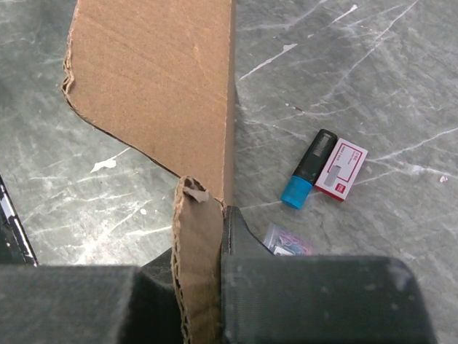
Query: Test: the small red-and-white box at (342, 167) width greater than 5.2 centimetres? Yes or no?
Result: no
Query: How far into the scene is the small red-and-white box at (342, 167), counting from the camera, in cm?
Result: Maybe 36.9 centimetres.
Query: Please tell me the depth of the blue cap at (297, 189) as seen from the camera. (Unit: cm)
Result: Depth: 36.4 centimetres.
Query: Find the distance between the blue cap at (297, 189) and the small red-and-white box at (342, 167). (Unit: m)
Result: The distance is about 0.060 metres.
